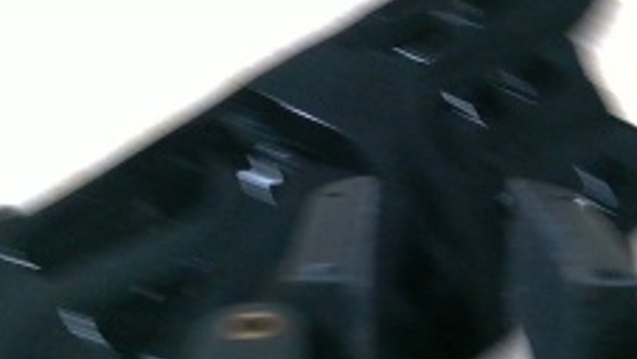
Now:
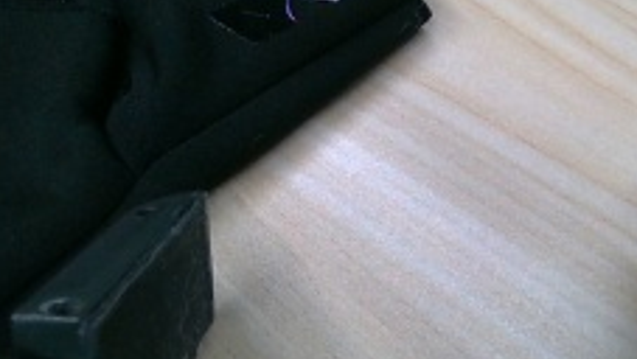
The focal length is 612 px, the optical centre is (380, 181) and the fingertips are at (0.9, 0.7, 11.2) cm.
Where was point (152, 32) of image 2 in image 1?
[454, 218]
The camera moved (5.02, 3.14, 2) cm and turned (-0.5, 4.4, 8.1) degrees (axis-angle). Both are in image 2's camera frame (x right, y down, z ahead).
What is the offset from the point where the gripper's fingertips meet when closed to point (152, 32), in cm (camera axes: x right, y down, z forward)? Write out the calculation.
Same point in image 1: (454, 218)
Lens distortion: small
Corrected for the turn = (454, 218) rotated by (0.5, -4.4, -8.1) degrees = (411, 205)
Shift in x = 411 - 152 = 259 px
Pixels from centre = 411 - 380 = 31 px
Depth = (focal length · move right - pixels from centre · move ahead) / shift = (612 · 5.02 - 31 · 2) / 259 = (3072.24 - 62) / 259 = 3010.24 / 259 = 11.6 cm
Right of the camera = (x - centre x) · depth / focal length = (152 - 380) · 11.6 / 612 = -4.3 cm
Down from the camera = (y - centre y) · depth / focal length = (32 - 181) · 11.6 / 612 = -2.8 cm
From the fingertips = (right, down, depth) - fingertips = (-4.3, -2.8, 11.6) - (0.9, 0.7, 11.2) = (-5.2, -3.5, 0.4) cm
If I closed now, would that point be between the fingertips? no
